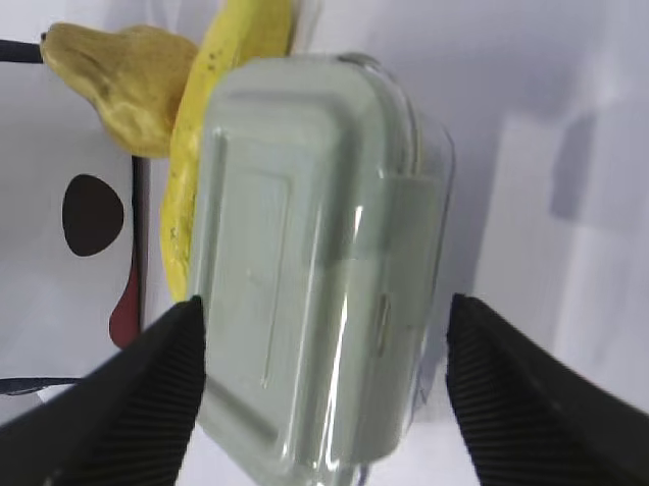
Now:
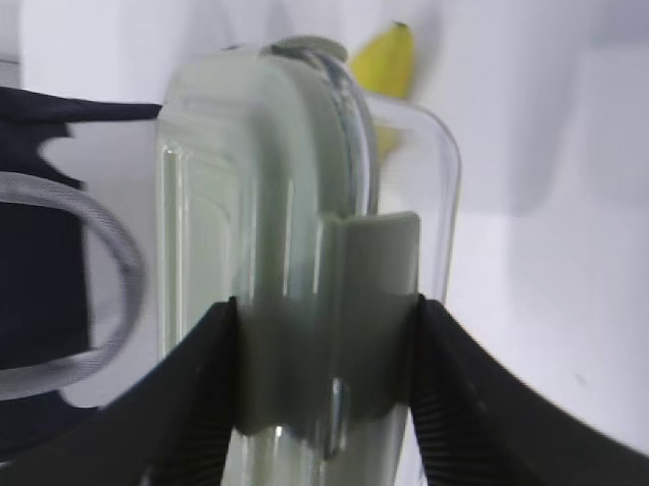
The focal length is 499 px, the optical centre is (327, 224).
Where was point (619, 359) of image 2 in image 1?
hidden
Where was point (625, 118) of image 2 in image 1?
[492, 95]
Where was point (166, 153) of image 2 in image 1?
moved
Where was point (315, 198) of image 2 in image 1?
moved
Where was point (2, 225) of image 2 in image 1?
out of view
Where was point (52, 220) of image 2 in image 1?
out of view
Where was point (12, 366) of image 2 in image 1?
out of view
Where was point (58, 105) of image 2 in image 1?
out of view
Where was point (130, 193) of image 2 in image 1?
[2, 142]
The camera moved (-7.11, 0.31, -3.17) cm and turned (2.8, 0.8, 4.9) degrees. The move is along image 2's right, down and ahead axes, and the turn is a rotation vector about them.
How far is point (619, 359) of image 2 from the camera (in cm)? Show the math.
Match in image 1: hidden, so can't triangulate
Depth ≈ 21.5 cm
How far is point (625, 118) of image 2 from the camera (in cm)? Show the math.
Match in image 1: (492, 95)
Lens distortion: small
With the camera's turn undone = (492, 95) rotated by (-2.8, -0.8, -4.9) degrees = (472, 108)
Parallax in x = 472 - 625 = -153 px
Pixels from centre = 472 - 327 = 145 px
Depth = (focal length · move right - pixels from centre · move ahead) / parallax = (499 · (-7.11) - 145 · (-3.17)) / (-153) = (-3547.89 - (-459.65)) / (-153) = -3088.24 / (-153) = 20.2 cm
